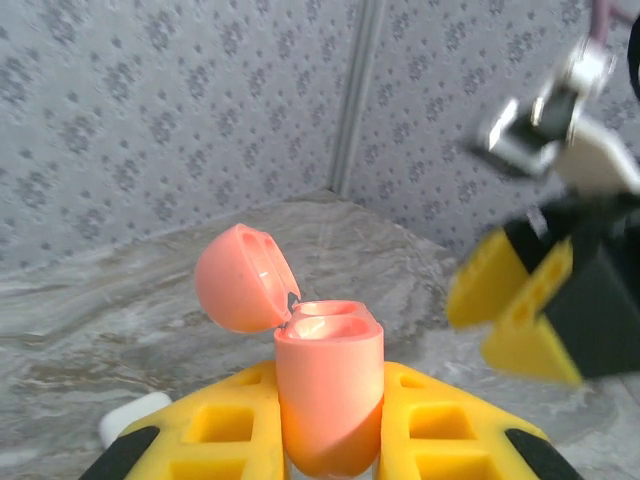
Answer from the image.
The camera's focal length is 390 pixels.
(1) Need depth of pixel (129, 133) from the camera.
Solution: Approx. 54.1 centimetres
(2) How much distance separates the camera from pixel (235, 432)?
Solution: Approx. 6.8 centimetres
(3) Distance of pixel (465, 208) from the lens?
Solution: Approx. 78.8 centimetres
(4) At what distance from the camera does pixel (24, 242) appear?
Solution: Approx. 49.8 centimetres
